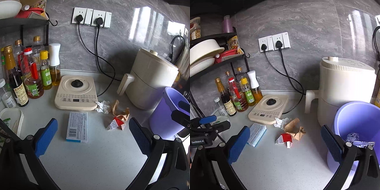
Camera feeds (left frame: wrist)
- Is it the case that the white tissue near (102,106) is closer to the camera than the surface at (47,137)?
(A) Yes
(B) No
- B
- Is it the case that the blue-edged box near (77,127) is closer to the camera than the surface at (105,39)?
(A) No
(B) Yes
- B
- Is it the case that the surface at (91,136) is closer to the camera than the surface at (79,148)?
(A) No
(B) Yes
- A
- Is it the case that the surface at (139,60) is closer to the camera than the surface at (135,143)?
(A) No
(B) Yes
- A
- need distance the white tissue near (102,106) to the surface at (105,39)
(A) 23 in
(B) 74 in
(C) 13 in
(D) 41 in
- C
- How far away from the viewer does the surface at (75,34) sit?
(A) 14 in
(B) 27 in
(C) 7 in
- A
